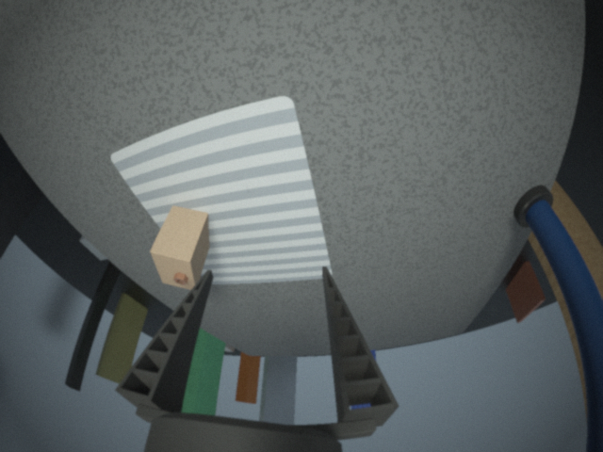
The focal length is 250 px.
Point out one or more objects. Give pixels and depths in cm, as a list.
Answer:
- box (182, 246): 32.0 cm
- nut (180, 279): 32.6 cm

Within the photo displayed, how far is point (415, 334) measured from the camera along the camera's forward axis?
0.809 metres

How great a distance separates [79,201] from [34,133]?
17.2 centimetres

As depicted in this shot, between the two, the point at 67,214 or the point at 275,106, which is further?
the point at 67,214

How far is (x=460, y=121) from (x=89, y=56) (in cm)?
46.5

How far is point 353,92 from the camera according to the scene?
233mm

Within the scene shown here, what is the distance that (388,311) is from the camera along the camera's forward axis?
629mm

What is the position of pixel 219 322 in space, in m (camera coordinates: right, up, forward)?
(-0.270, -0.316, 0.746)

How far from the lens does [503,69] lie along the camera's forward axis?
7.05 inches

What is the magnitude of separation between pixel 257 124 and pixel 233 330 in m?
0.746

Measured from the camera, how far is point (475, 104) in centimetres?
22.1

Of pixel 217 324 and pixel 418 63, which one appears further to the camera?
pixel 217 324

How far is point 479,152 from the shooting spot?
267 millimetres

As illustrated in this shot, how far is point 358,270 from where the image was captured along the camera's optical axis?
1.567 ft

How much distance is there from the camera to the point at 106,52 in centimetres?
17.8

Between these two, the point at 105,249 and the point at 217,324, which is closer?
the point at 105,249

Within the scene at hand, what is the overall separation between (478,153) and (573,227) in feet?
4.040

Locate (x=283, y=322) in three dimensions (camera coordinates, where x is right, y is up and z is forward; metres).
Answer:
(-0.054, -0.286, 0.702)
